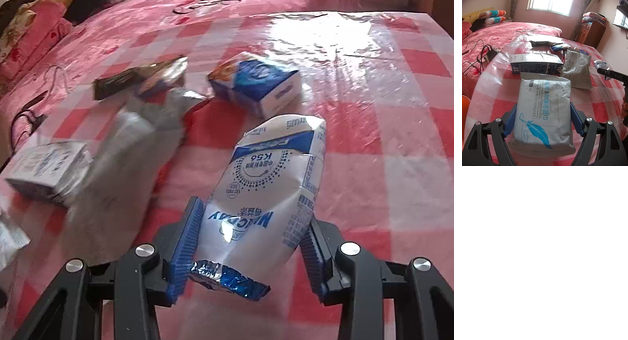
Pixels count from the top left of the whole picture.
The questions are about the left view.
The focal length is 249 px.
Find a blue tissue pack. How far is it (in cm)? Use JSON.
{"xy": [257, 83], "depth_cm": 20.1}
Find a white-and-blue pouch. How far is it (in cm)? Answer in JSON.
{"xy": [269, 180], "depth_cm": 10.4}
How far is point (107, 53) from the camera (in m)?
0.73
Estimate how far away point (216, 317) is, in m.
0.11
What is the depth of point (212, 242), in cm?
9.3
